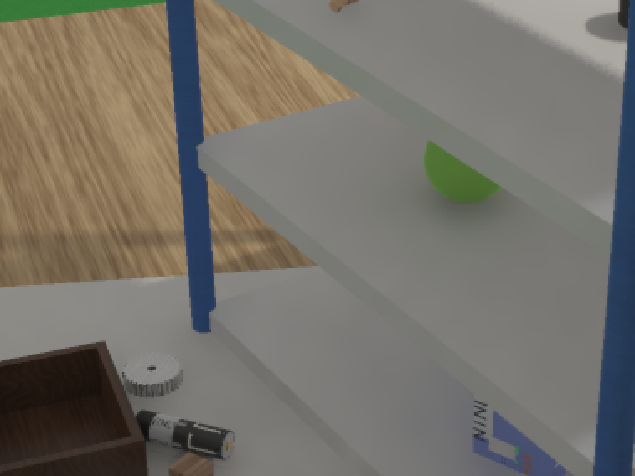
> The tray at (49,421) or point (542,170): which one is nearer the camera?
Point (542,170).
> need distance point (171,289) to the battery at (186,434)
Approx. 22.9 cm.
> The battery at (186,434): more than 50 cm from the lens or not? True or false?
True.
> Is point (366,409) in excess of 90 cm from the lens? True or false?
True.
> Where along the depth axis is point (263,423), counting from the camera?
Approx. 113.9 cm.
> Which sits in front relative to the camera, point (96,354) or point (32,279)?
Point (96,354).
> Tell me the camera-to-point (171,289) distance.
Approx. 130.6 cm.
